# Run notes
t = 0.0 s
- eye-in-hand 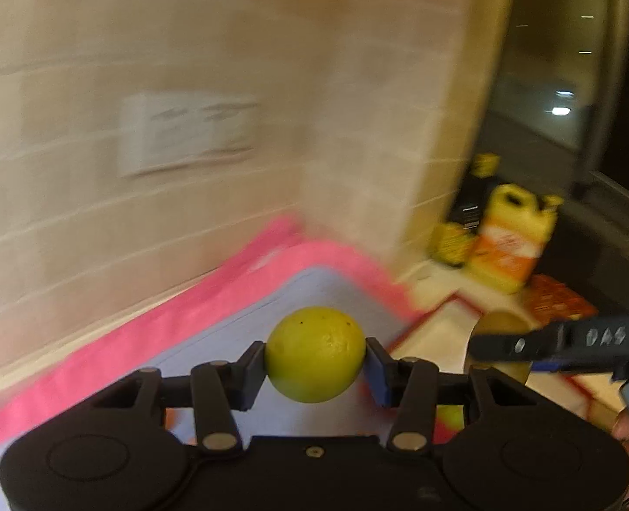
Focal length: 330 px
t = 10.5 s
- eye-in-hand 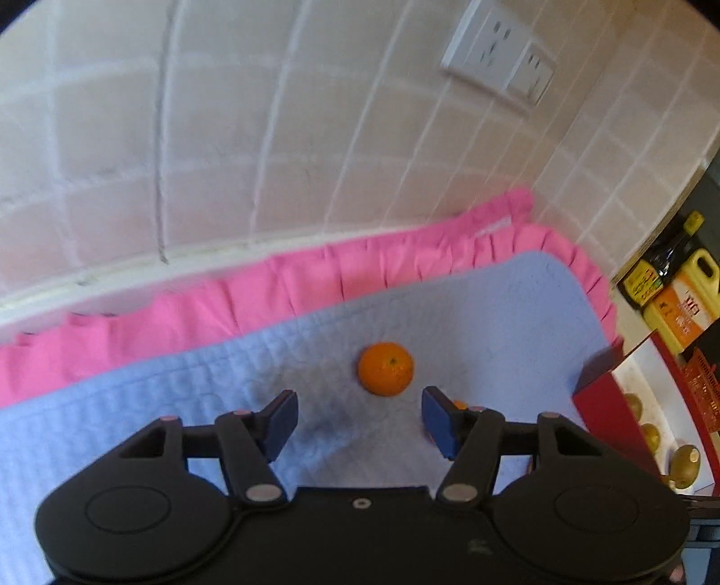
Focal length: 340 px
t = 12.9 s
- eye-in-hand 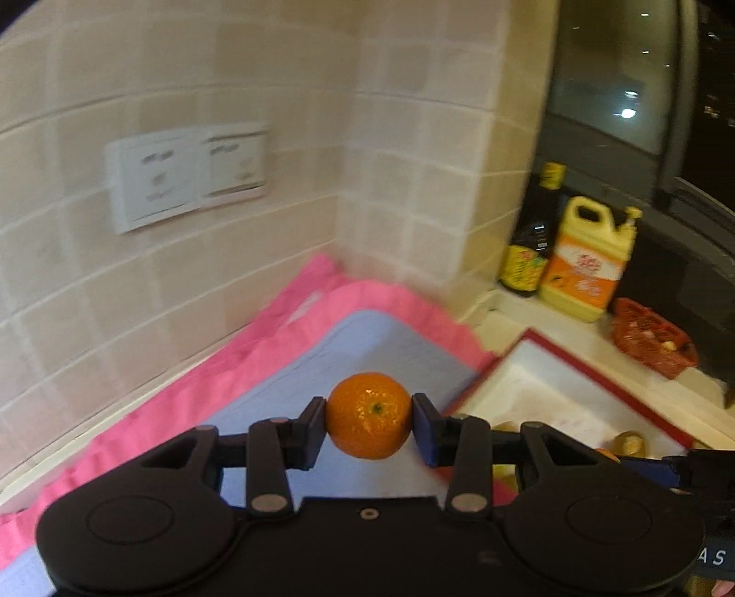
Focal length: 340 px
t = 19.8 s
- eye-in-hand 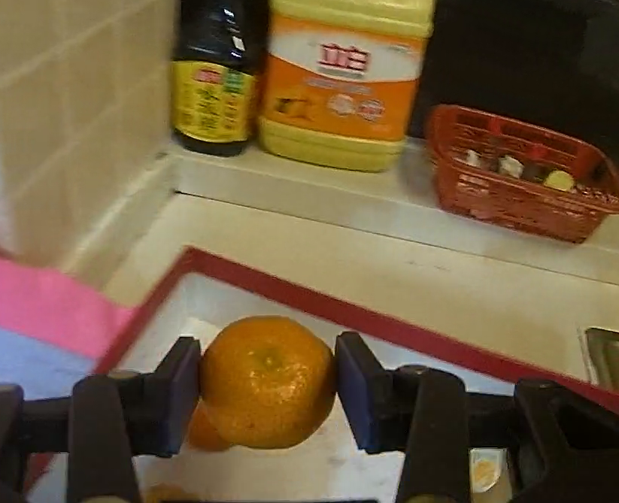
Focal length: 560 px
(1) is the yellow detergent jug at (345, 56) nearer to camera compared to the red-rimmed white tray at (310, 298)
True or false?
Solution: false
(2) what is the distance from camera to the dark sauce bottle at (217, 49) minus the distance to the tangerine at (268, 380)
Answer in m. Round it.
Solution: 0.34 metres
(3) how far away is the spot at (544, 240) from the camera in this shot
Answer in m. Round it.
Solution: 0.53 metres
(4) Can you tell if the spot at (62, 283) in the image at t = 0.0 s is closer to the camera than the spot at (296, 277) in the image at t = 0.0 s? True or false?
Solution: true
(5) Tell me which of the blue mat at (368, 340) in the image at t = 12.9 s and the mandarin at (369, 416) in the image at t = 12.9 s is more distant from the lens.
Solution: the blue mat
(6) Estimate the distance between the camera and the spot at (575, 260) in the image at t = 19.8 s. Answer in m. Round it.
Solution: 0.53 metres
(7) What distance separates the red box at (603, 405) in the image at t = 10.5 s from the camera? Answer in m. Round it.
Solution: 0.28 metres
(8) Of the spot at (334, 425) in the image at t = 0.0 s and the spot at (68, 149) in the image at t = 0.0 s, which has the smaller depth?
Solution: the spot at (68, 149) in the image at t = 0.0 s
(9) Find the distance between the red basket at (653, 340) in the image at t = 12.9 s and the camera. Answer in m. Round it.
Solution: 0.46 metres
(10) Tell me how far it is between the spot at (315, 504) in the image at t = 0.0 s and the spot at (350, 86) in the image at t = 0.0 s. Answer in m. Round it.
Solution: 0.51 metres
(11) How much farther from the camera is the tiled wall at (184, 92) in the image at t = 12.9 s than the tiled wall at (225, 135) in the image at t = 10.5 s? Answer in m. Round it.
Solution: 0.04 metres
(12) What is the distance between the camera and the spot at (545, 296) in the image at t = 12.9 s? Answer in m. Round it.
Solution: 0.61 metres
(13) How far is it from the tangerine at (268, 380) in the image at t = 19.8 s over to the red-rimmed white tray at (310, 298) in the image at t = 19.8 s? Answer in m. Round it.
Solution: 0.19 metres
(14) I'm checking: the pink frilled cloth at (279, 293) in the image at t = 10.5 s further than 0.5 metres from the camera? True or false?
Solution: false
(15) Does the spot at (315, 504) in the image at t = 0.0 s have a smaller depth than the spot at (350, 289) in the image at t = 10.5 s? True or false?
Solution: true
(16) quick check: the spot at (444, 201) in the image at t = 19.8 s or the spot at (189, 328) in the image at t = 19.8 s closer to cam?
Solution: the spot at (189, 328) in the image at t = 19.8 s
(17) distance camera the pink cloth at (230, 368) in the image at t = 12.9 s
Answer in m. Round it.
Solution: 0.38 metres
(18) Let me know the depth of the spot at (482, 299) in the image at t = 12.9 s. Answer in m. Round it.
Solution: 0.60 metres
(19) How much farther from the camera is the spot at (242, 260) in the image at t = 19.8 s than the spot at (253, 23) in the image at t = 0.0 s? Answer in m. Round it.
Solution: 0.19 metres
